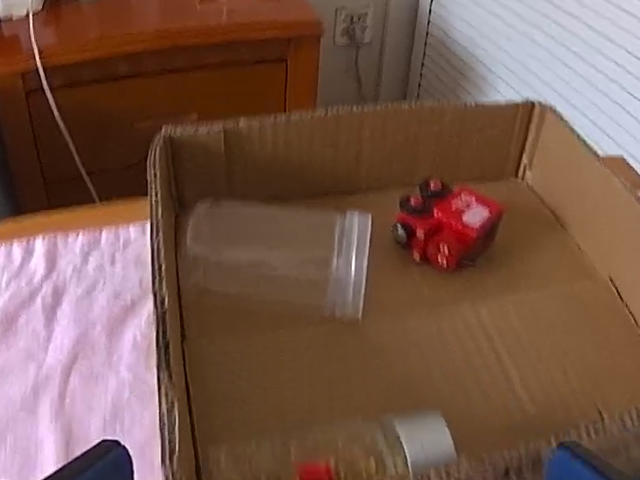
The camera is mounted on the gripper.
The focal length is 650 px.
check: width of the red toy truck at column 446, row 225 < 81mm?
Yes.

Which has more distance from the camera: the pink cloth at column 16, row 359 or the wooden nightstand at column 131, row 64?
The wooden nightstand.

